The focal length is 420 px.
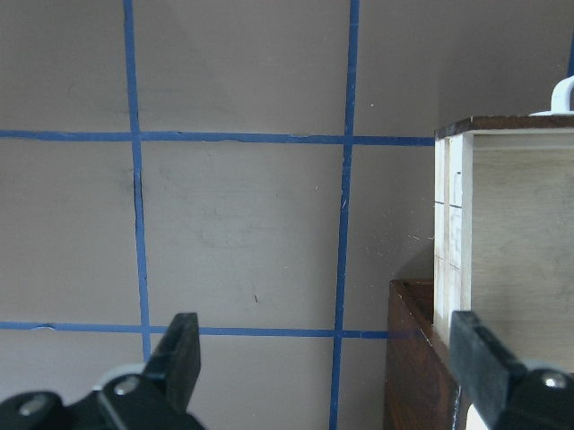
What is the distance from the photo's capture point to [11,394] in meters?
0.539

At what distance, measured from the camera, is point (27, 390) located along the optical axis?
53.8 centimetres

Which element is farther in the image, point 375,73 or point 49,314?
point 49,314

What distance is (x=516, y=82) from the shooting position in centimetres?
45.7

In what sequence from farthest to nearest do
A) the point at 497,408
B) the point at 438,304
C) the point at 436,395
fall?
the point at 438,304, the point at 436,395, the point at 497,408

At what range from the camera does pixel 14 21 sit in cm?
44.6

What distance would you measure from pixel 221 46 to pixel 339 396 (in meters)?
0.444

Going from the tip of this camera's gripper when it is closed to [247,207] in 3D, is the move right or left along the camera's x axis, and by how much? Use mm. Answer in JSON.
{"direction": "left", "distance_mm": 66}

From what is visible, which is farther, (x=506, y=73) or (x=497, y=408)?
(x=506, y=73)

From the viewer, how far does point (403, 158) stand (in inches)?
18.68

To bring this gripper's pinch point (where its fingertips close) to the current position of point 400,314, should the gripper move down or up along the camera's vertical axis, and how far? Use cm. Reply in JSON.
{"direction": "down", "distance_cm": 7.1}

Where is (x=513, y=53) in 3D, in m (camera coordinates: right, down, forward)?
(0.237, -0.174, 0.451)

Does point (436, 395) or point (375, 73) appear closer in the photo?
point (436, 395)

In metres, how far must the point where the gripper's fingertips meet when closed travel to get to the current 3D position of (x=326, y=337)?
0.379

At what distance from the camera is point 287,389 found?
1.752ft

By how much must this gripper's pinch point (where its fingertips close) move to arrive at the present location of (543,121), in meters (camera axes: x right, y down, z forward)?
(0.166, -0.105, 0.138)

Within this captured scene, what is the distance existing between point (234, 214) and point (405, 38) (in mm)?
271

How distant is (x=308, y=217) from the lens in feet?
1.604

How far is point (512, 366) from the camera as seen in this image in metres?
0.106

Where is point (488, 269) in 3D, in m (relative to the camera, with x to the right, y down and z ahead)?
(0.174, 0.050, 0.376)

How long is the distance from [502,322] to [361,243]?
17.1 cm

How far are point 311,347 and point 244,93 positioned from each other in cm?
31.4

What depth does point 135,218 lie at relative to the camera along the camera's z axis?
49.0 cm

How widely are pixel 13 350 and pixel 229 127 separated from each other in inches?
15.50

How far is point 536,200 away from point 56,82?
1.644 feet

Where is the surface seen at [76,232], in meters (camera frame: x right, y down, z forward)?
(-0.256, 0.022, 0.494)

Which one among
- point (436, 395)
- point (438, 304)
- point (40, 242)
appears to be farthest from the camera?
point (40, 242)
